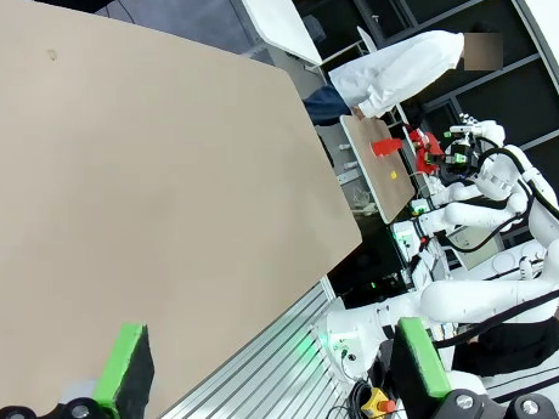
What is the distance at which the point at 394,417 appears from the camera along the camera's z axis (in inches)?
48.30

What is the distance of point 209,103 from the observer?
2.784 ft

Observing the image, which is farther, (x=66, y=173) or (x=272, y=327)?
(x=272, y=327)

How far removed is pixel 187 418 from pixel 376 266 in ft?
6.08

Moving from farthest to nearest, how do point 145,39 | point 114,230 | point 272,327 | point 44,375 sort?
point 272,327
point 145,39
point 114,230
point 44,375

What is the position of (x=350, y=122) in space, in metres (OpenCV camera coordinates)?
(0.406, -0.499, 2.466)

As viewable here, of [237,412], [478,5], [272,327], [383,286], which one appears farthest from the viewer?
[478,5]

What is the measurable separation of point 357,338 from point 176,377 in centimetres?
74.0

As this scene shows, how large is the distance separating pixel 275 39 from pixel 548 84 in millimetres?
3516

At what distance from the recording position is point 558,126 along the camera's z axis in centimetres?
373.1

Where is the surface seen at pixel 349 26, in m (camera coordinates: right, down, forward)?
(0.743, -1.944, 4.369)

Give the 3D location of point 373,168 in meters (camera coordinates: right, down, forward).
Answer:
(0.546, -0.239, 2.514)

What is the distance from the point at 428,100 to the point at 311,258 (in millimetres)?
3785

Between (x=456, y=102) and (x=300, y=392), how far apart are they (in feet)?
12.80

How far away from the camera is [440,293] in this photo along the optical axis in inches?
42.47

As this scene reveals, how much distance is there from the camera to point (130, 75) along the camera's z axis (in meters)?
0.66

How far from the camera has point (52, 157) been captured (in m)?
0.48

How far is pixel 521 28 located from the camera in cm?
366.3

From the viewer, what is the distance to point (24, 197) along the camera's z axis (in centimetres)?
42.9

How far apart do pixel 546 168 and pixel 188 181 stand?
4.27 m

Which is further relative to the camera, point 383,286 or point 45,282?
point 383,286

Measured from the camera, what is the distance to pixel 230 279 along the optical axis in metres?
0.70

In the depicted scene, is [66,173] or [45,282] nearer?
[45,282]
